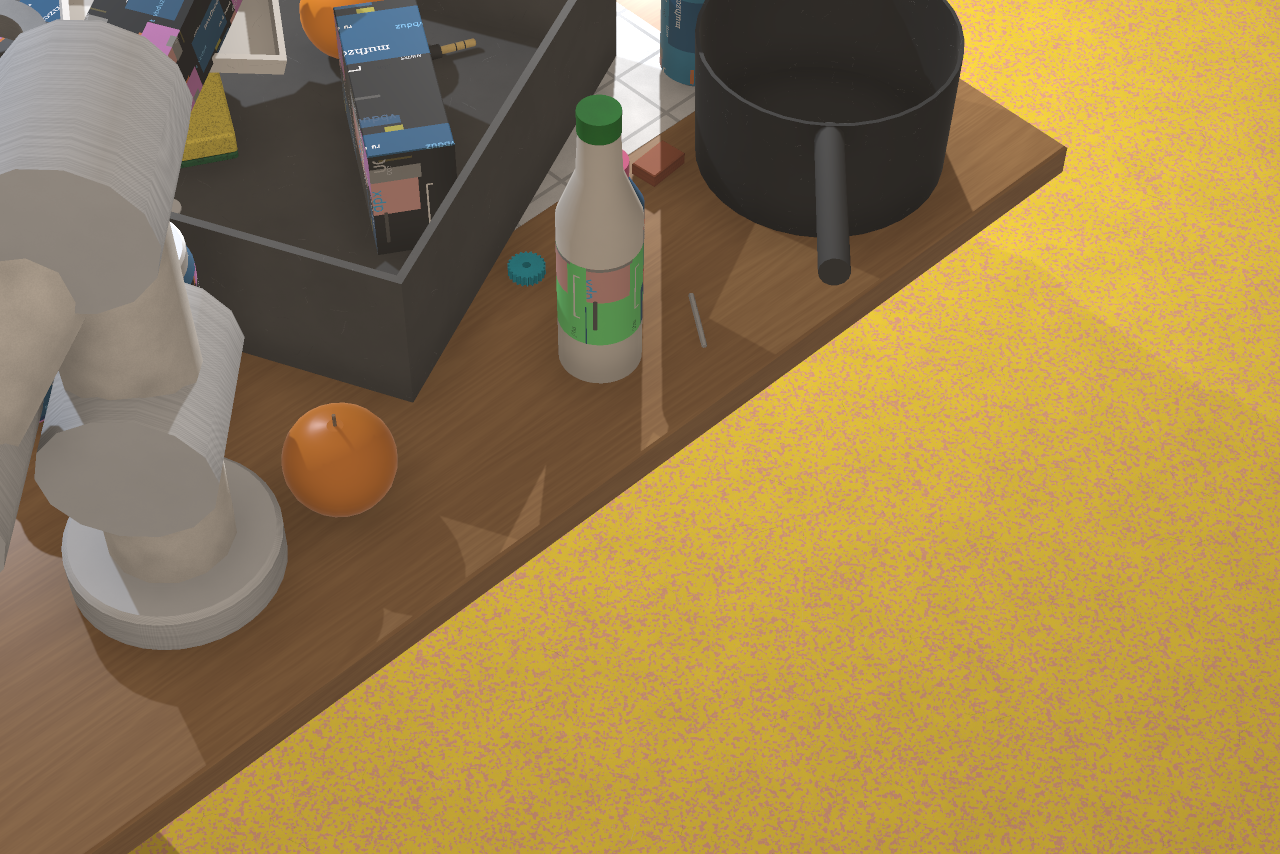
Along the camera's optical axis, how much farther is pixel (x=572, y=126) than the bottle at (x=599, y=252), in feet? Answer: 0.9
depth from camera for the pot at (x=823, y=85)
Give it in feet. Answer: 6.0
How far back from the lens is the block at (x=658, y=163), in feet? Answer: 5.8
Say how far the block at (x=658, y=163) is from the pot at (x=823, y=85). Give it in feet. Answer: 0.5
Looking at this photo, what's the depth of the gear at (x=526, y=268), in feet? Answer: 5.6
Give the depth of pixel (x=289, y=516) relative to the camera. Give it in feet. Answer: 5.1
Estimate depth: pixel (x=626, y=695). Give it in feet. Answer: 7.6
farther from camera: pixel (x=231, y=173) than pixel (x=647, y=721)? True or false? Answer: False
